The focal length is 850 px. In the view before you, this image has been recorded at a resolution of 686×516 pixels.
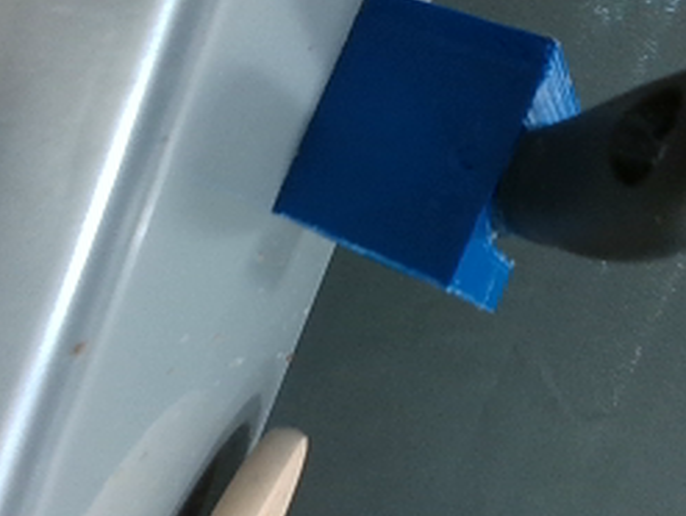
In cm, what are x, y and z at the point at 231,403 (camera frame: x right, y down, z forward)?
(-2.8, 3.7, 21.6)

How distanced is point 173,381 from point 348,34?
75 millimetres

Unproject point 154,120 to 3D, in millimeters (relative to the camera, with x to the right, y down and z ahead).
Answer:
(-23, -17, 102)

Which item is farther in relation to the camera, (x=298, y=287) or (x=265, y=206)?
(x=298, y=287)

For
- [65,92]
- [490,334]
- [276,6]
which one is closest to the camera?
[65,92]

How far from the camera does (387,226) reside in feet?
0.523

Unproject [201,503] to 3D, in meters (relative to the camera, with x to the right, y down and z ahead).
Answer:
(-0.037, 0.065, 0.229)

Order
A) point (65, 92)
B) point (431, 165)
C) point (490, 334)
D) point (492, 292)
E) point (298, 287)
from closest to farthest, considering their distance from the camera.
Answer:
point (65, 92) → point (431, 165) → point (492, 292) → point (298, 287) → point (490, 334)

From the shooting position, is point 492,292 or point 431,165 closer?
point 431,165

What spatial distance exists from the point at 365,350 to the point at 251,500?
0.756 ft

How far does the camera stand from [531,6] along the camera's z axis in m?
0.405

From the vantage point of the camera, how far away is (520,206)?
0.461 feet

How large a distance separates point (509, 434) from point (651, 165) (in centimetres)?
34.5

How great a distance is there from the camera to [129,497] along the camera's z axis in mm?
158

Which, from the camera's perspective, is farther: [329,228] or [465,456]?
[465,456]

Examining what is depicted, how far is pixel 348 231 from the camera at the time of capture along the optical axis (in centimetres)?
16.2

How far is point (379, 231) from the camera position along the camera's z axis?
0.160 metres

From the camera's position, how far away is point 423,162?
0.158 m

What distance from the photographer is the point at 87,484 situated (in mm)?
131

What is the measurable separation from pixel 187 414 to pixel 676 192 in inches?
4.49

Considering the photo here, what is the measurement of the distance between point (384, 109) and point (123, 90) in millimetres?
74

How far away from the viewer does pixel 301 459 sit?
9.76 inches

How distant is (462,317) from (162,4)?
0.341 meters
